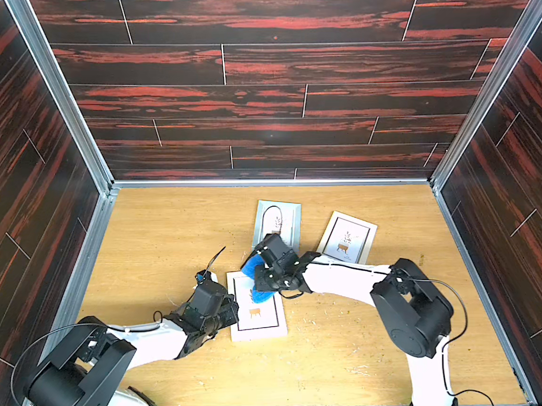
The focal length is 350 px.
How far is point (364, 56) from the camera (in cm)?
90.1
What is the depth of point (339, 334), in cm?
89.1
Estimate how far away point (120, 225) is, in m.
1.12
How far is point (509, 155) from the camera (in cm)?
90.6
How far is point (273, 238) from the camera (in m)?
0.77
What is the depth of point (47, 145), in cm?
93.1
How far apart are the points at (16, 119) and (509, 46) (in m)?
1.22
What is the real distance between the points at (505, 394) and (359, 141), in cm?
76.8
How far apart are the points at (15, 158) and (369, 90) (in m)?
0.92
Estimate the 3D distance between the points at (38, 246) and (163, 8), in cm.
66.3
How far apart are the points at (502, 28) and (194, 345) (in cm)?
104.4
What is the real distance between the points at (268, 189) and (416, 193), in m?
0.52
